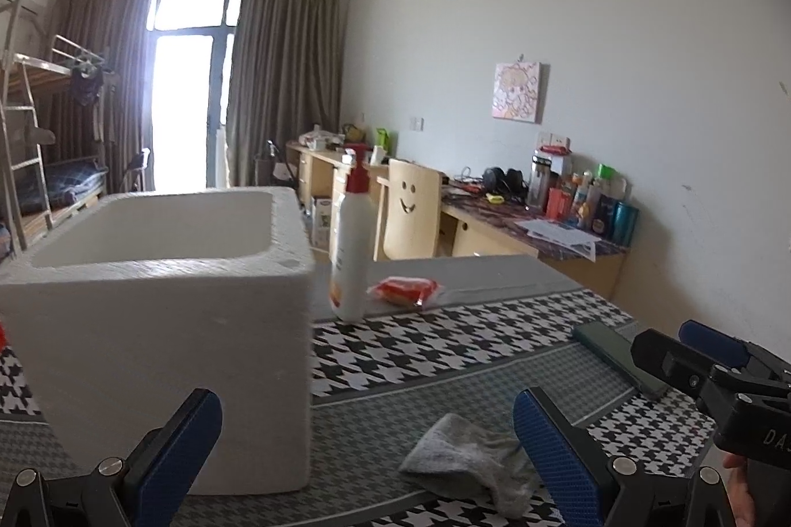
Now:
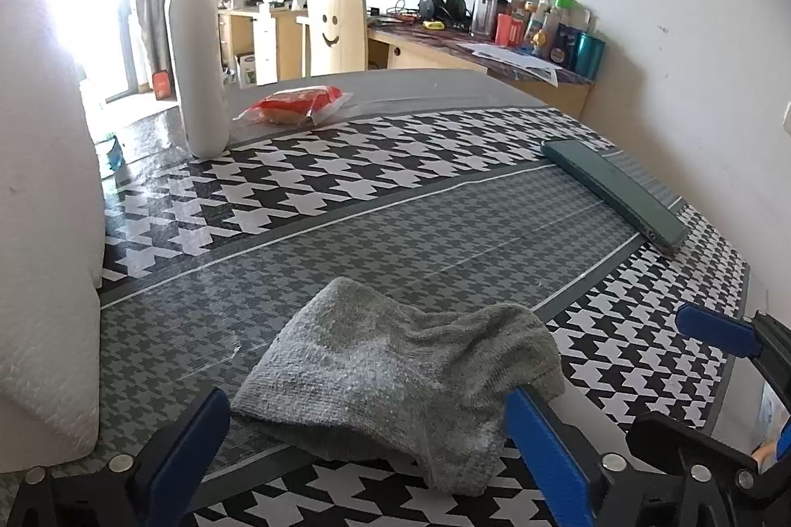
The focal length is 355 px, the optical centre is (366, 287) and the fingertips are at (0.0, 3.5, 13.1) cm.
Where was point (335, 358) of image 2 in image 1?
[456, 448]
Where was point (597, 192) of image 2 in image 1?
[606, 361]
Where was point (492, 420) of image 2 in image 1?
[526, 483]
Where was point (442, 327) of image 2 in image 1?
[504, 439]
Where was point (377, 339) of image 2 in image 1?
[470, 443]
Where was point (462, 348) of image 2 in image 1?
[513, 449]
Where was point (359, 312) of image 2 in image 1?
[461, 431]
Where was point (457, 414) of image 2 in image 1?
[509, 480]
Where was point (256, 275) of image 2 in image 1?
[400, 407]
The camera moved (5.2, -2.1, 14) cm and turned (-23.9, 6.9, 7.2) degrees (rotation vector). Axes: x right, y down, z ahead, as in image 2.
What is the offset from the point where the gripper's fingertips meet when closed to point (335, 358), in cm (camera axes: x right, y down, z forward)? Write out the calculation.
Same point in image 1: (456, 448)
Lens distortion: too large to triangulate
Estimated depth ≈ 11.9 cm
Right of the camera = (x - centre x) * depth / focal length = (335 - 366) * 11.9 / 355 = -1.0 cm
Down from the camera = (y - centre y) * depth / focal length = (358 - 287) * 11.9 / 355 = 2.4 cm
Offset = (right, down, depth) - fingertips = (-1.0, 2.4, 11.9) - (0.0, 3.5, 13.1) = (-1.0, -1.1, -1.2) cm
Would closing now pinch that exact spot? maybe
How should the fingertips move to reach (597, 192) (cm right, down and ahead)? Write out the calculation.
Same point in image 1: (606, 361)
Lens distortion: too large to triangulate
Estimated depth ≈ 25.4 cm
Right of the camera ≈ 20.2 cm
Down from the camera ≈ -8.3 cm
Offset = (right, down, depth) - fingertips = (20.2, -8.3, 25.4) - (0.0, 3.5, 13.1) = (20.2, -11.8, 12.3) cm
Would closing now pinch that exact spot? no
